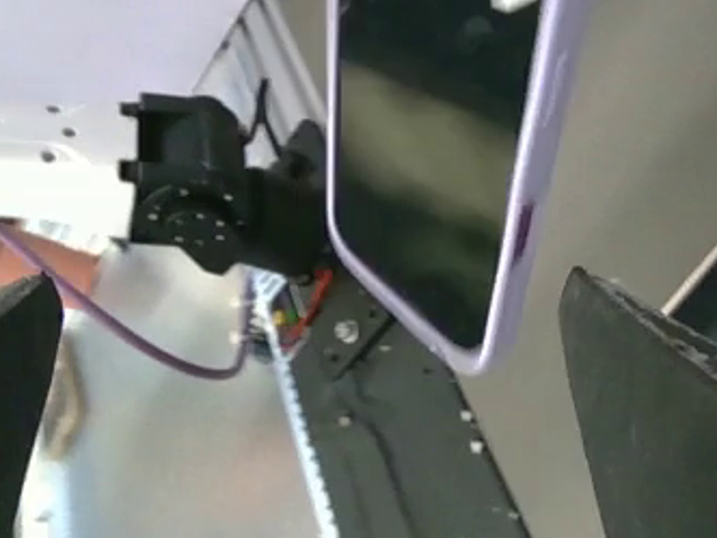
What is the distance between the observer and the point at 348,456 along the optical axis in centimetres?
49.8

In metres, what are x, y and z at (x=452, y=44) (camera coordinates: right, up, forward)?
(0.022, 0.052, 0.192)

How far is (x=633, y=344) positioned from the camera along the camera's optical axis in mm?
118

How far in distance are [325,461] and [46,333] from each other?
386mm

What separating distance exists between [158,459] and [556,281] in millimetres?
404

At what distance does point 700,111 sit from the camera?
365mm

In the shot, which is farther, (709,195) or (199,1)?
(199,1)

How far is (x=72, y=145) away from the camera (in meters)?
0.452

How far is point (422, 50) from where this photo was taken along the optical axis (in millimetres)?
203

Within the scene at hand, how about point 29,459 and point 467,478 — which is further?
point 467,478

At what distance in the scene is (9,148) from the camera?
44.0cm

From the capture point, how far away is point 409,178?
0.229 metres

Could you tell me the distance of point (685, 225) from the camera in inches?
14.17

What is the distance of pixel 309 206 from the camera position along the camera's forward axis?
0.539m

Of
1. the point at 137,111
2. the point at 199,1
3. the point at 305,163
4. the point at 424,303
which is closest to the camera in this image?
the point at 424,303

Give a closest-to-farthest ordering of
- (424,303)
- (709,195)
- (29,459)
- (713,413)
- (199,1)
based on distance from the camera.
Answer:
(713,413) < (29,459) < (424,303) < (709,195) < (199,1)

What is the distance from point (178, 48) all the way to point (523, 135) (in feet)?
2.186

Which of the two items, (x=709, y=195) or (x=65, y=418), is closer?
(x=709, y=195)

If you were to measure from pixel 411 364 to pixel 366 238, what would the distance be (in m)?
0.227

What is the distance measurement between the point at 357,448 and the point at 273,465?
0.089 meters

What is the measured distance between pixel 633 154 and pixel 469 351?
19.4 centimetres

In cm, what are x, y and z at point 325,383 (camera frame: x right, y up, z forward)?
(-2.1, -6.9, 53.2)

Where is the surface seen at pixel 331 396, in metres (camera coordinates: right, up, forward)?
(-0.017, -0.076, 0.525)
